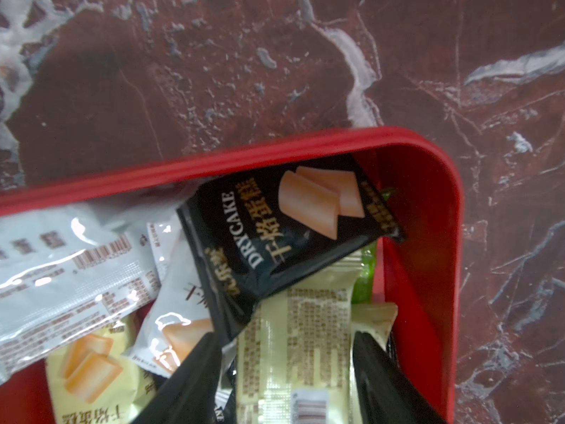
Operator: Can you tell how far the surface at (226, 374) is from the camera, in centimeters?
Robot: 10.2 centimeters.
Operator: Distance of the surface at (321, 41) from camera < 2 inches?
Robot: No.
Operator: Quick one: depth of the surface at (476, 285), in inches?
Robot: 5.7 inches.
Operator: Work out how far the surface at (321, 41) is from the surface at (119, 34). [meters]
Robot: 0.086 meters.
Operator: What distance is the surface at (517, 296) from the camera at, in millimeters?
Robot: 150 millimeters.
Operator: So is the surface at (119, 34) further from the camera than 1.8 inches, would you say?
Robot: Yes.
